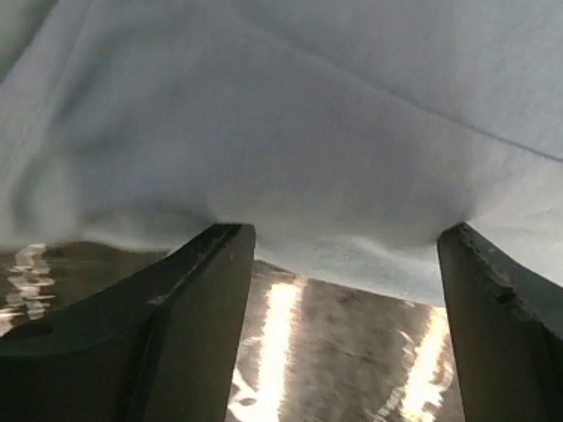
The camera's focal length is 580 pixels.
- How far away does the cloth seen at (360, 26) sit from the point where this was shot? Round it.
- 5 in
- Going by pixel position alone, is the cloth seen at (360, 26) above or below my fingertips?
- above
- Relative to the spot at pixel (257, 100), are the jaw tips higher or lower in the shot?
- lower
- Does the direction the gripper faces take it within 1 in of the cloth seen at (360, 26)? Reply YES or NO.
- NO
